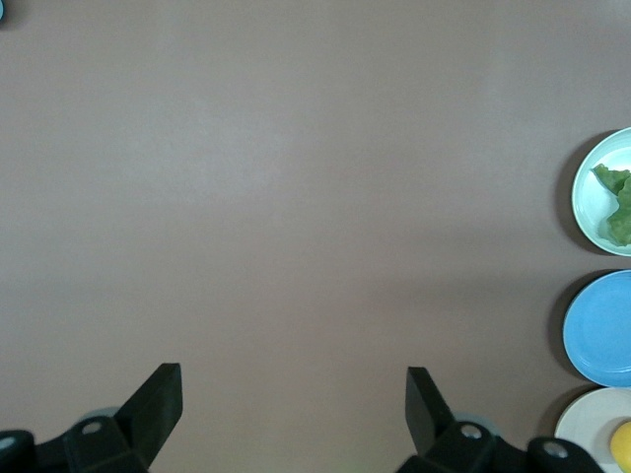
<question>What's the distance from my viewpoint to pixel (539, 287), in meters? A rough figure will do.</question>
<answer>Around 0.62 m.</answer>
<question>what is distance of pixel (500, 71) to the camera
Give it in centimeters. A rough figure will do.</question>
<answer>That's 58 cm.</answer>
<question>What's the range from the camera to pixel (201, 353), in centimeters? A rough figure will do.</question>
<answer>66 cm, roughly.</answer>
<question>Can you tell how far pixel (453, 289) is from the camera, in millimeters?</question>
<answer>Its depth is about 629 mm.</answer>
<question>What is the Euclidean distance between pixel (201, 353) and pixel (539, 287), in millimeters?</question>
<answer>~580 mm</answer>
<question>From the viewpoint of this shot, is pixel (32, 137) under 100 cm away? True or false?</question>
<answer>true</answer>
